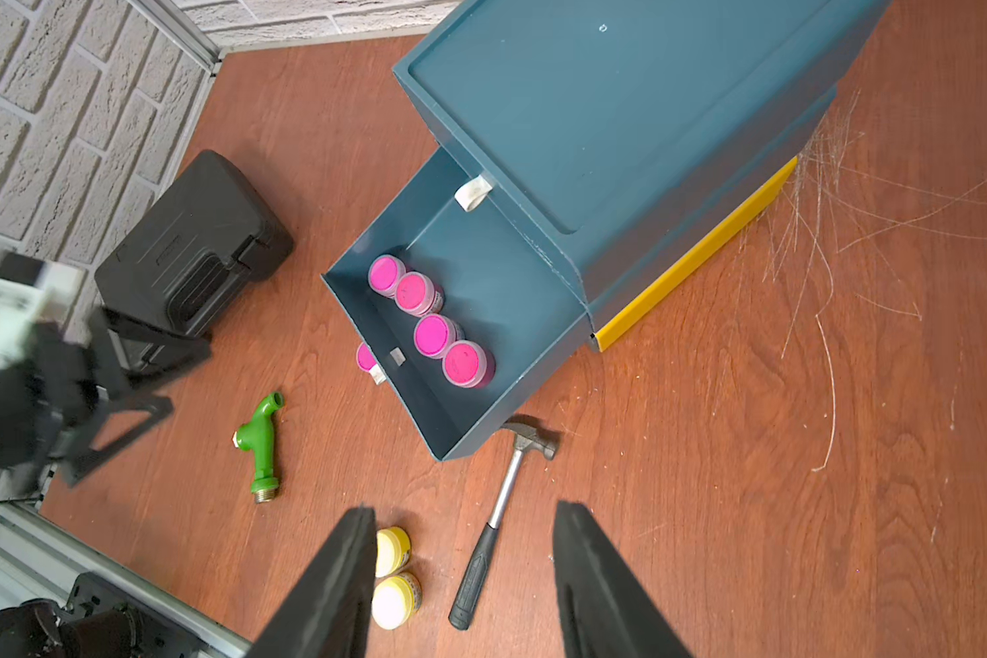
Q1. What's the left-right separation from the fingertips to the hammer?
1) 5.0 cm to the right
2) 5.0 cm to the left
A1. 1

Q2. Tell me the along-axis distance from the gripper's tips to the hammer.
1) 13.2 cm
2) 23.0 cm
3) 39.8 cm
A2. 2

